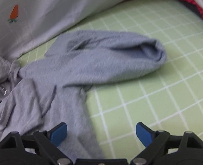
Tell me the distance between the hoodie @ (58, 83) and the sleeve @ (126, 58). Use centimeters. 13.5
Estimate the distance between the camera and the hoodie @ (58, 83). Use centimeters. 24.1
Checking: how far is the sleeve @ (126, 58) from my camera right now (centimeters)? 21.5
